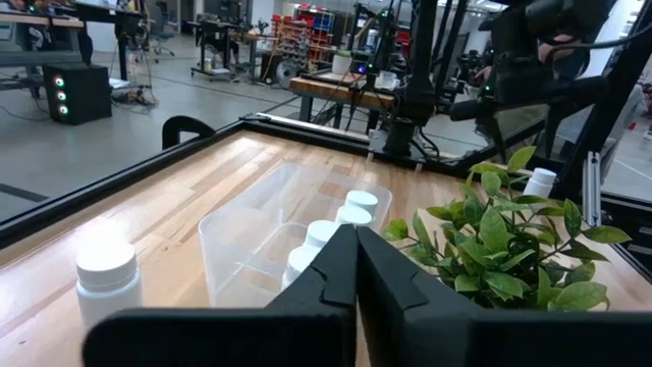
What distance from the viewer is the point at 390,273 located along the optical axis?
0.073m

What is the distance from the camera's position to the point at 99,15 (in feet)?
11.253

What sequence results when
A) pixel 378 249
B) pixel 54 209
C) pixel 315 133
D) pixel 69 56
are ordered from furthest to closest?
pixel 69 56
pixel 315 133
pixel 54 209
pixel 378 249

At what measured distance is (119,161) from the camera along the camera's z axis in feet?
8.155

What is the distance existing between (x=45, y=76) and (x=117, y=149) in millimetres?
1010

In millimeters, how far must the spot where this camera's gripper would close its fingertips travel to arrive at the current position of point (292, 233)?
320

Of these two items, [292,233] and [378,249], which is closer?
[378,249]

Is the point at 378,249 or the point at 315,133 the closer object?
the point at 378,249

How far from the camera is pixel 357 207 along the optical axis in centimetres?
35.0

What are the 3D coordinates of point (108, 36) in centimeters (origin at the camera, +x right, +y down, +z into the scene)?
(-271.4, -185.7, 402.9)

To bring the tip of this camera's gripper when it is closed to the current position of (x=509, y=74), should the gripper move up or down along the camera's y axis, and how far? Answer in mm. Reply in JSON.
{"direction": "up", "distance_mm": 164}

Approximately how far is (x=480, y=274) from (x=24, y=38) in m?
4.138

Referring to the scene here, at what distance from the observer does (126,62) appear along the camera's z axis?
409.3cm

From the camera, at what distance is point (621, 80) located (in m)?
0.599

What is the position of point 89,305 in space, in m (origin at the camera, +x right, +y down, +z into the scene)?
(-0.166, 0.082, 0.226)

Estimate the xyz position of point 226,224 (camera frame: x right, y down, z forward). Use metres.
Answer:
(-0.099, 0.037, 0.322)

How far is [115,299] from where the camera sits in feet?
0.756

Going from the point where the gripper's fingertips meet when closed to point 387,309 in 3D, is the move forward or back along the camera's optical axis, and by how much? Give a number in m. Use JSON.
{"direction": "back", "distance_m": 0.039}

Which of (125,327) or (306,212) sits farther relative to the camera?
(306,212)

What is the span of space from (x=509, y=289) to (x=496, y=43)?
1.259 ft

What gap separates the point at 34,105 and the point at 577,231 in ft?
14.538

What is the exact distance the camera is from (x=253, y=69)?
178.18 inches

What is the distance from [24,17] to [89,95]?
2.250 feet

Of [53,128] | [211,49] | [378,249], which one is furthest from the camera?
[211,49]

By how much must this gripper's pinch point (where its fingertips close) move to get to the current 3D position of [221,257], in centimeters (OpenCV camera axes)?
(-10.1, 4.1, 17.0)

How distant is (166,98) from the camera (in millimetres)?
3765

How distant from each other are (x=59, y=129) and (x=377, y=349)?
3657 mm
